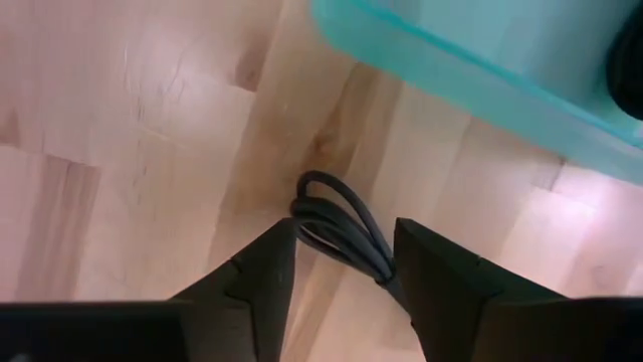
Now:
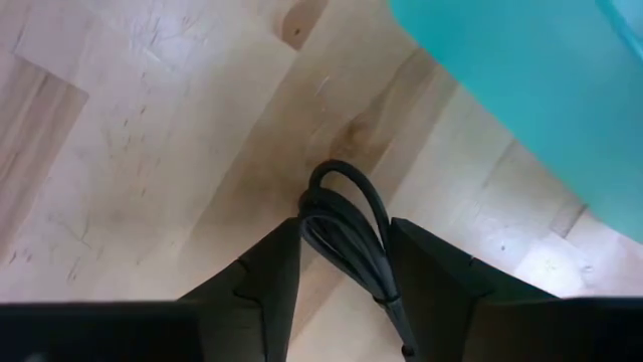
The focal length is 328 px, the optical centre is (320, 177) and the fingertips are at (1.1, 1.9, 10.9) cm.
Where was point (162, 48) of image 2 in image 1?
[147, 118]
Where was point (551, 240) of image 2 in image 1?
[538, 195]
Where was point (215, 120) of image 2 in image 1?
[202, 163]
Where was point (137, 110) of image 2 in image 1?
[140, 171]
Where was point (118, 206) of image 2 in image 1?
[144, 250]
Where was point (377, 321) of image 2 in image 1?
[386, 304]
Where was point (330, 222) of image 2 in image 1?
[322, 225]
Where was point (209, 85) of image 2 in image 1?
[190, 137]
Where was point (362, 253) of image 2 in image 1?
[355, 246]
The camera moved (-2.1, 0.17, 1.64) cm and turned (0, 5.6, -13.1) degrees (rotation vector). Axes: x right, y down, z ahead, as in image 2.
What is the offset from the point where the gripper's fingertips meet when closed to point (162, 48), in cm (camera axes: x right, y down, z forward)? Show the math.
In image 1: (147, 118)
Lens distortion: small
With the camera's turn undone = (147, 118) rotated by (0, -5.6, 13.1) degrees = (123, 71)
Disparity in x = 123 - 162 = -39 px
Pixels from centre = 123 - 320 = -197 px
Depth = (focal length × move right - pixels from centre × move ahead) / disparity = (328 × (-2.1) - (-197) × 1.64) / (-39) = (-688.8 - (-323.08)) / (-39) = -365.72 / (-39) = 9.4 cm
Right of the camera = (x - centre x) × depth / focal length = (162 - 320) × 9.4 / 328 = -4.5 cm
Down from the camera = (y - centre y) × depth / focal length = (48 - 177) × 9.4 / 328 = -3.7 cm
Offset = (right, down, depth) - fingertips = (-4.5, -3.7, 9.4) - (1.1, 1.9, 10.9) = (-5.6, -5.6, -1.5) cm
Between the fingers? no
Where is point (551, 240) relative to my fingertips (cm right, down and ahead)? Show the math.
In image 1: (538, 195)
Lens distortion: small
With the camera's turn undone = (538, 195) rotated by (0, -5.6, 13.1) degrees = (486, 237)
Disparity in x = 486 - 551 = -65 px
Pixels from centre = 486 - 320 = 166 px
Depth = (focal length × move right - pixels from centre × move ahead) / disparity = (328 × (-2.1) - 166 × 1.64) / (-65) = (-688.8 - 272.24) / (-65) = -961.04 / (-65) = 14.8 cm
Right of the camera ≈ 10.6 cm
Down from the camera ≈ 2.9 cm
Offset = (right, down, depth) - fingertips = (10.6, 2.9, 14.8) - (1.1, 1.9, 10.9) = (9.5, 1.0, 3.9) cm
Between the fingers? no
